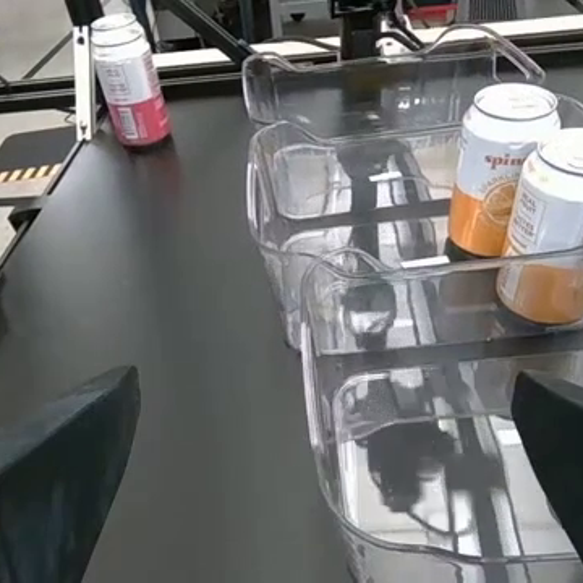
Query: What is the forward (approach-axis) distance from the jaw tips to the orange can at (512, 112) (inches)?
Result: Only counting the approach direction, the orange can at (512, 112) is forward of the fingertip plane by 11.1 in.
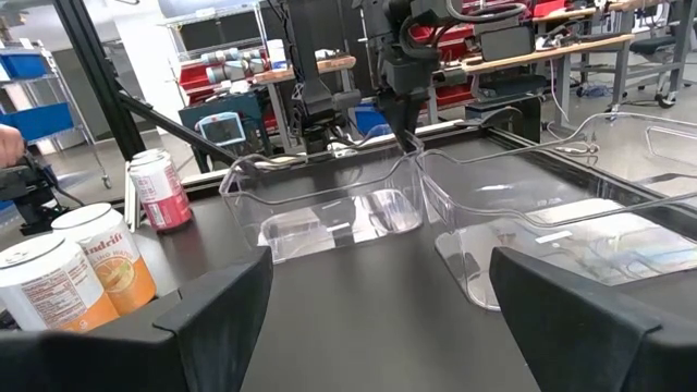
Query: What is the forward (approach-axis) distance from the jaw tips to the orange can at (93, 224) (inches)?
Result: Only counting the approach direction, the orange can at (93, 224) is forward of the fingertip plane by 9.0 in.
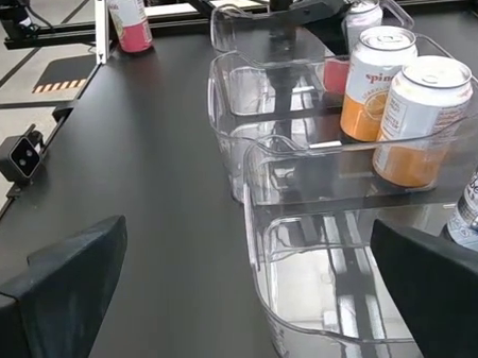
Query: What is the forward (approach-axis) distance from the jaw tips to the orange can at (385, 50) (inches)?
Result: Only counting the approach direction, the orange can at (385, 50) is forward of the fingertip plane by 10.7 in.
